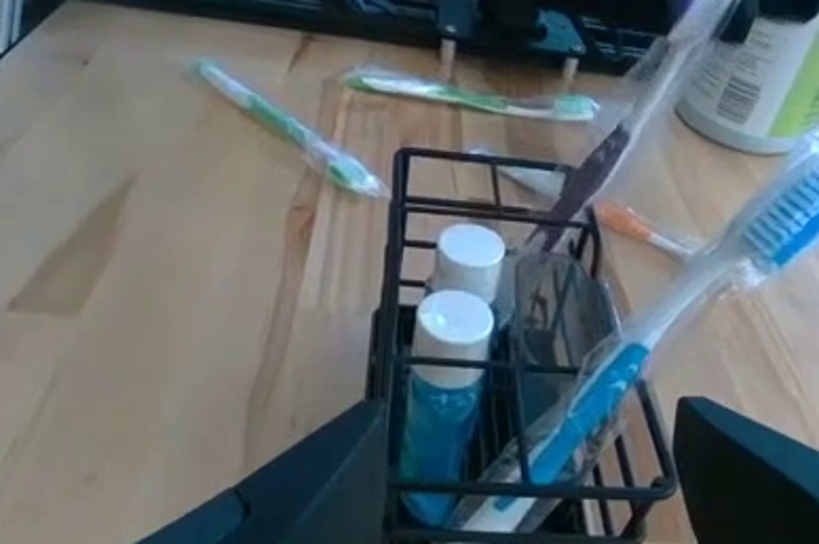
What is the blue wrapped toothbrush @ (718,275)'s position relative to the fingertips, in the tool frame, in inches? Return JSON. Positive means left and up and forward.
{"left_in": -2.0, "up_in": 0.1, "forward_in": 2.7}
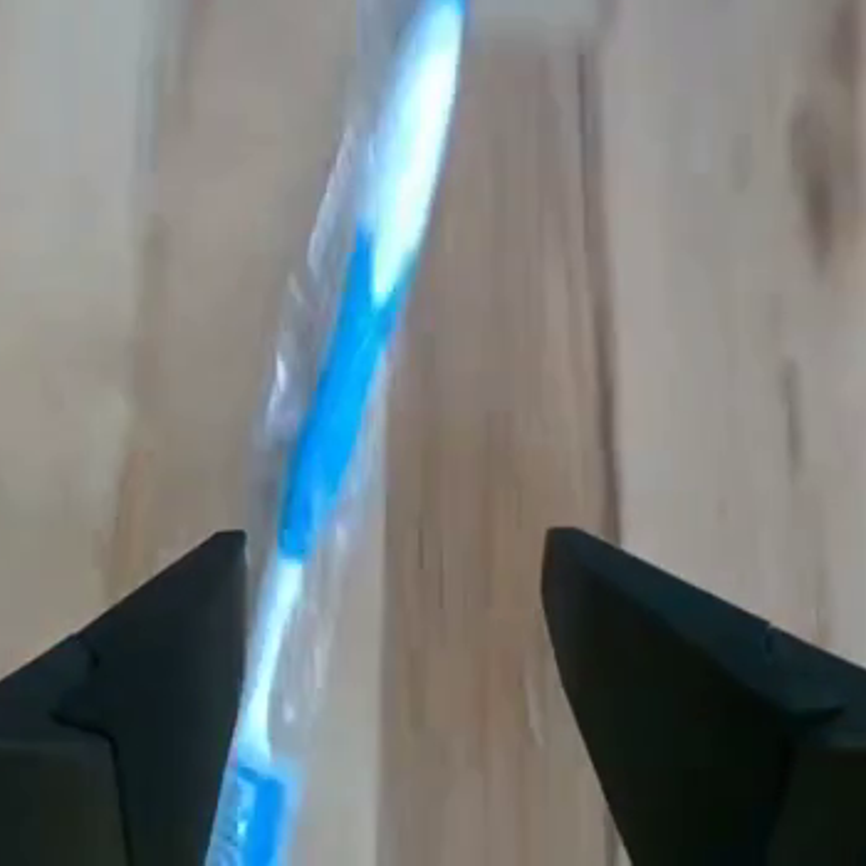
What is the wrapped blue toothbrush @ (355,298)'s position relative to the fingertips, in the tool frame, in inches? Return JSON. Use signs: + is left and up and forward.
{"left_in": 0.3, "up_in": 1.0, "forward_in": 2.0}
